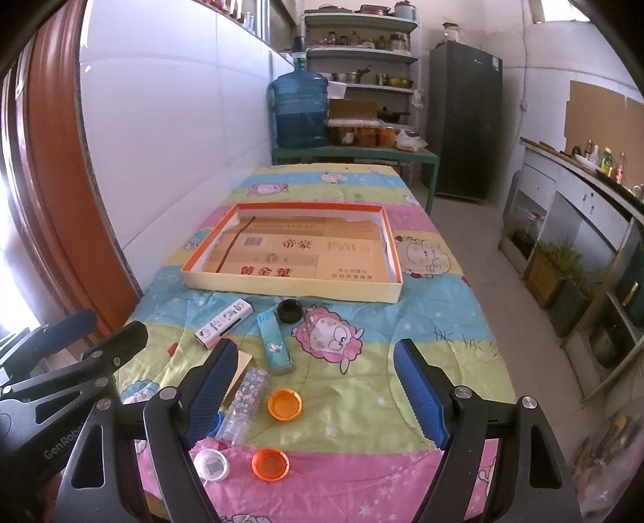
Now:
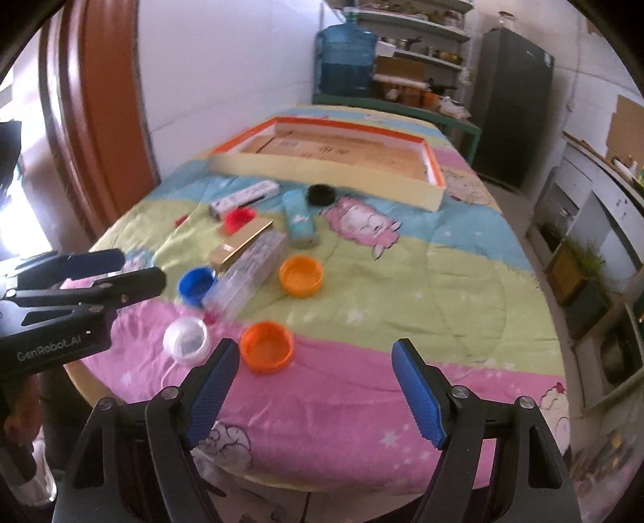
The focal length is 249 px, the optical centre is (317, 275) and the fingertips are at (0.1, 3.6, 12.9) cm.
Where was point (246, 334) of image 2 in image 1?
[253, 457]
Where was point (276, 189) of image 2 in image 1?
[250, 309]
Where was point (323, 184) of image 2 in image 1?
[290, 298]
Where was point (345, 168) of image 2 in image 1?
[308, 282]
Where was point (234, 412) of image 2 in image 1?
[258, 508]
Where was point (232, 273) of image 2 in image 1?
[232, 413]
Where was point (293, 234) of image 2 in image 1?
[272, 365]
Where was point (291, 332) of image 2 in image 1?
[285, 451]
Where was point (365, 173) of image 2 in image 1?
[327, 285]
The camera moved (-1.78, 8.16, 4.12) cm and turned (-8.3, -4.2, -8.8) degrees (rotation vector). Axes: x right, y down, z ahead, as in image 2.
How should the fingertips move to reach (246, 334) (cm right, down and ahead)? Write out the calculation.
Match in image 1: (253, 457)
Lens distortion: too large to triangulate
Depth by eye ≈ 14.1 cm
Right of the camera ≈ -4.2 cm
Down from the camera ≈ 3.5 cm
Offset = (right, down, depth) - fingertips = (-4.2, 3.5, 14.1) - (0.1, 3.6, 12.9) = (-4.3, -0.1, 1.2) cm
Would the fingertips close on that exact spot? maybe
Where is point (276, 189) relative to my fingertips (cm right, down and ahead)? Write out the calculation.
Match in image 1: (250, 309)
Lens distortion: too large to triangulate
Depth by eye ≈ 25.9 cm
Right of the camera ≈ -4.4 cm
Down from the camera ≈ -9.4 cm
Offset = (right, down, depth) - fingertips = (-4.4, -9.4, 25.9) - (0.1, 3.6, 12.9) = (-4.5, -13.0, 13.0) cm
Would the fingertips close on that exact spot? no
